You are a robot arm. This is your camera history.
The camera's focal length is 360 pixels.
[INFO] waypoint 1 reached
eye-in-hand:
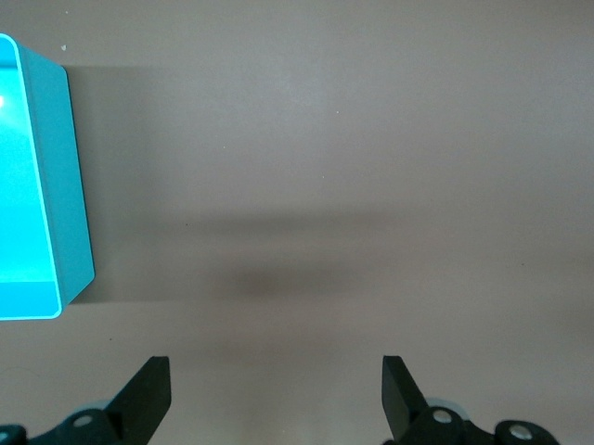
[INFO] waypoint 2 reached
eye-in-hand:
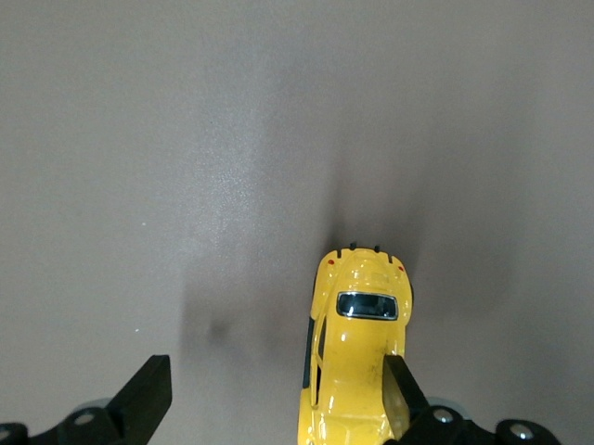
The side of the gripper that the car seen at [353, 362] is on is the right.
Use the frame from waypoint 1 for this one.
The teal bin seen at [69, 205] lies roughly 0.436 m from the fingertips.
